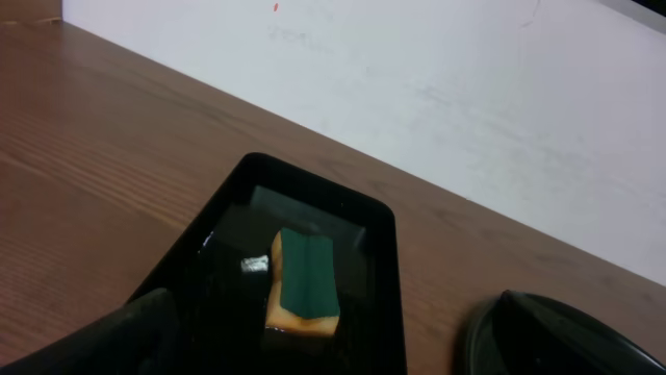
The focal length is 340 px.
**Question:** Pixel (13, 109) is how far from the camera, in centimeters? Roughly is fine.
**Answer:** 36 centimeters.

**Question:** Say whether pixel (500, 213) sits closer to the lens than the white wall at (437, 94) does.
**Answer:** No.

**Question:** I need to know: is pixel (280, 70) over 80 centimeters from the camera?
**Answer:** No.

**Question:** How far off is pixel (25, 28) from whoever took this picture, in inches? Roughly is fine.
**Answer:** 20 inches.

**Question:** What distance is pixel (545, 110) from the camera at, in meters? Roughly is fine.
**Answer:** 0.54 meters.

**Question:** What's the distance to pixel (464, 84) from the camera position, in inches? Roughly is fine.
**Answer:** 21 inches.

